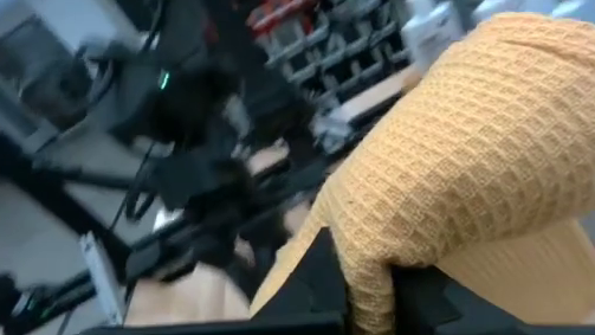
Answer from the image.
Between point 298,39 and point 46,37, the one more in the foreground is point 298,39.
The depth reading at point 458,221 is 0.08 m.
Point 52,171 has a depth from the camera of 0.58 m.
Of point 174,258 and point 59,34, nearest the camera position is point 174,258.
